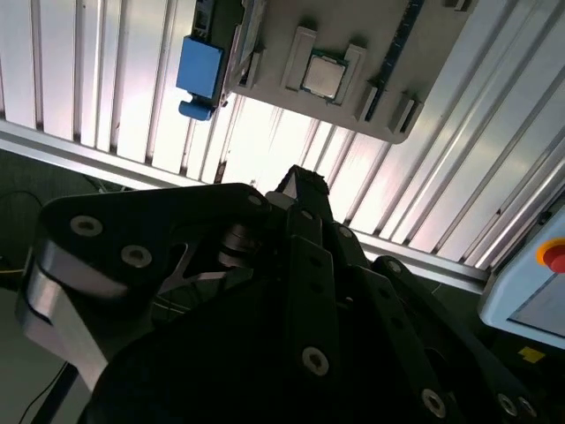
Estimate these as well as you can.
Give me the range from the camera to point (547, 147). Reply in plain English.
Point (547, 147) appears at a camera distance of 36.0 centimeters.

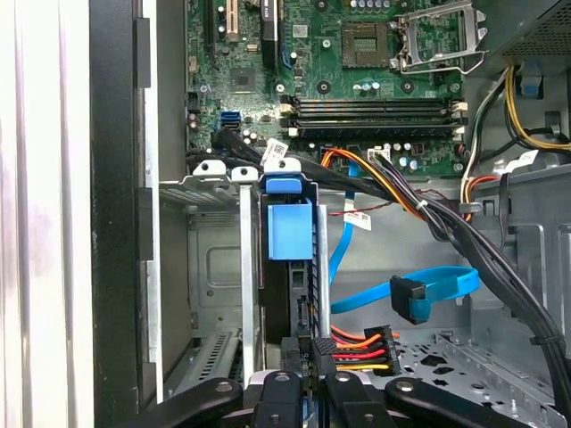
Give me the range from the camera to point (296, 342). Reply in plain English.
Point (296, 342) appears at a camera distance of 15.6 centimeters.

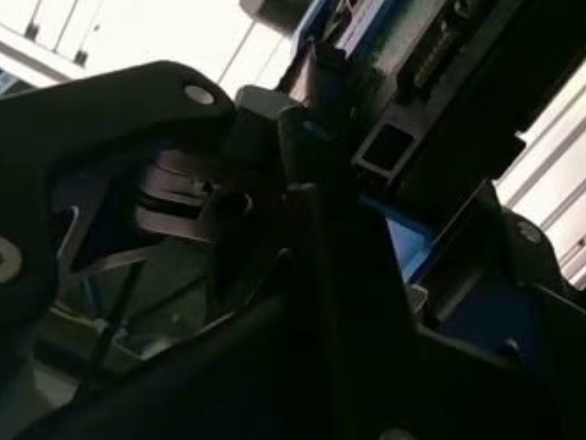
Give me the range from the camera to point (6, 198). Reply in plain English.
Point (6, 198) appears at a camera distance of 7.8 centimeters.

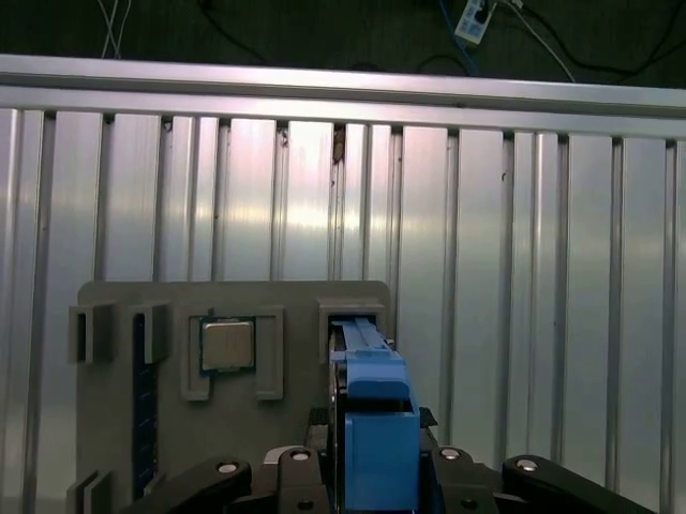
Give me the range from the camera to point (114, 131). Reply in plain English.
Point (114, 131) appears at a camera distance of 29.5 centimeters.

